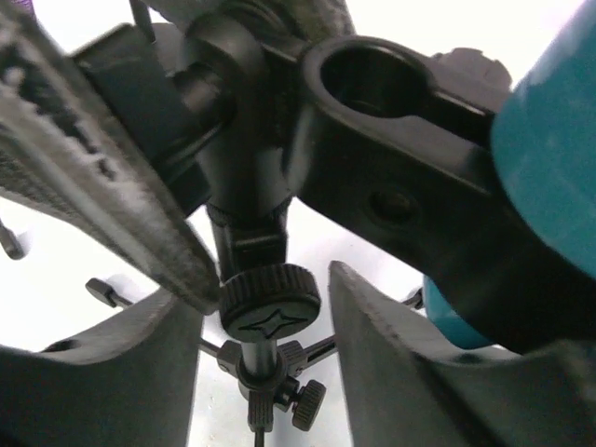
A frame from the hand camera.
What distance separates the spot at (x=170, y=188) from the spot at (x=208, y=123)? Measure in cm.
1.1 cm
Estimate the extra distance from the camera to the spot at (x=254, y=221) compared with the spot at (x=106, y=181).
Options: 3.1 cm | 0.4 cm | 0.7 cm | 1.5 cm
3.1 cm
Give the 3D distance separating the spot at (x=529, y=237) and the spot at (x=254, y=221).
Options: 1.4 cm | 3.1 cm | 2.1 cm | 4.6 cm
4.6 cm
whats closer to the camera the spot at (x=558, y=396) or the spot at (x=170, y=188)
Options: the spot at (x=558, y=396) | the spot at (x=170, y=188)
the spot at (x=558, y=396)
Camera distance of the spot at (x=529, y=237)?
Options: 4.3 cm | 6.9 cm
4.3 cm
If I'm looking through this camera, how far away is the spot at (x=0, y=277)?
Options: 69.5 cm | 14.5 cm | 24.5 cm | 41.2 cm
24.5 cm
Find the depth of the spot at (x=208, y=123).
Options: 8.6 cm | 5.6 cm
5.6 cm
